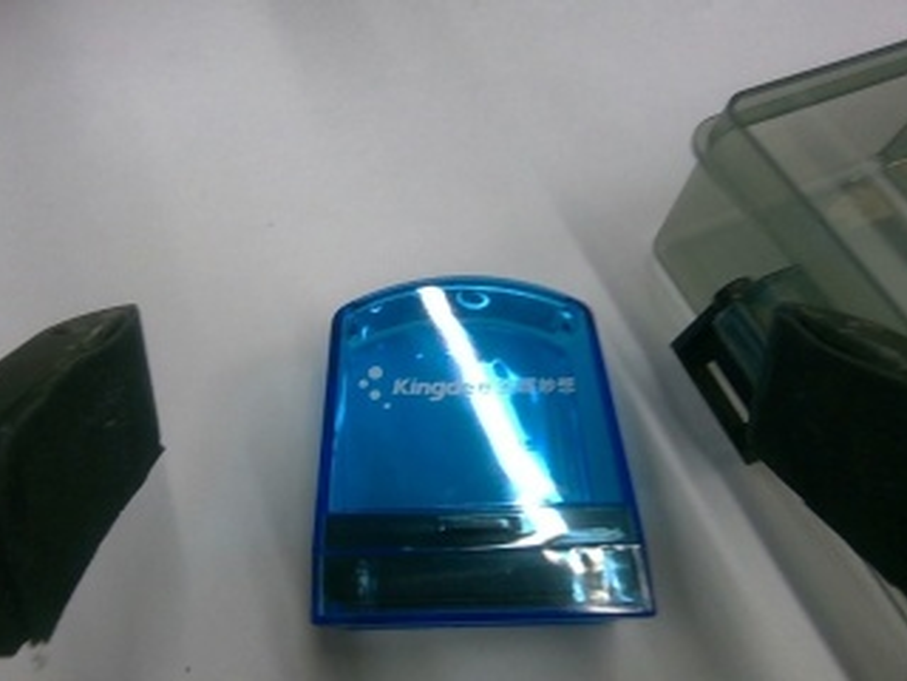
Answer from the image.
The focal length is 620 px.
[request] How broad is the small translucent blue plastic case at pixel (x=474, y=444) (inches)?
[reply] 1.9 inches
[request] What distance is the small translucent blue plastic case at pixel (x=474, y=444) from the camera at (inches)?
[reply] 3.8 inches
